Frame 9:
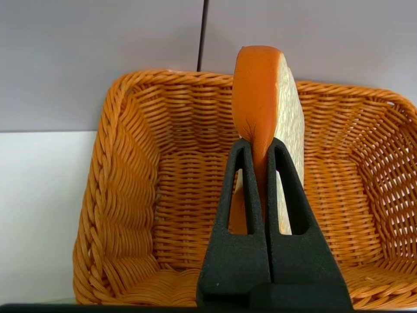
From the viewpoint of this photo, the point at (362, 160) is 11.9 in away.
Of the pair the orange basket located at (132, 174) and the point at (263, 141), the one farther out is the orange basket located at (132, 174).
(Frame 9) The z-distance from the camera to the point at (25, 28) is 8.3 in.
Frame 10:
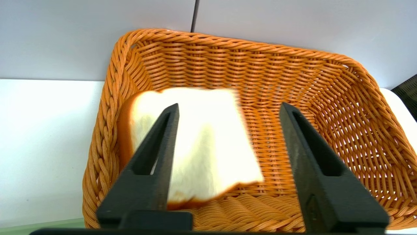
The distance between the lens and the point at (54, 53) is 9.1 in.
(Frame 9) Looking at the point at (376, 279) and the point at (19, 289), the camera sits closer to the point at (376, 279).
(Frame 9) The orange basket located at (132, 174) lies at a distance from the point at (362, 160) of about 9.6 in.
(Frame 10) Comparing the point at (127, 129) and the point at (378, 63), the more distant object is the point at (378, 63).
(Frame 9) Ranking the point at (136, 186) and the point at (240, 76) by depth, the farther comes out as the point at (136, 186).
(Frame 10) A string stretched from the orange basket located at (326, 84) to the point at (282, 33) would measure 3.8 in.
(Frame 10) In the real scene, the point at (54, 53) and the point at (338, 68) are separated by 13.3 in, point to point.
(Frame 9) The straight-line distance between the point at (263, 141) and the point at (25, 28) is 7.9 in.
